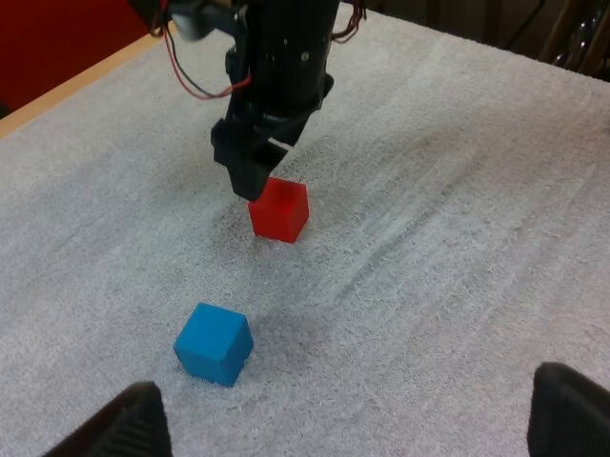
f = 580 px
Which is at less depth: the blue cube seen at <213, 347> or the red cube seen at <280, 213>? Tell me briefly.

The blue cube, by the look of it.

What does the blue cube seen at <213, 347> measure across, in cm? A rough figure will do. Answer in a sentence.

That'd be about 5 cm.

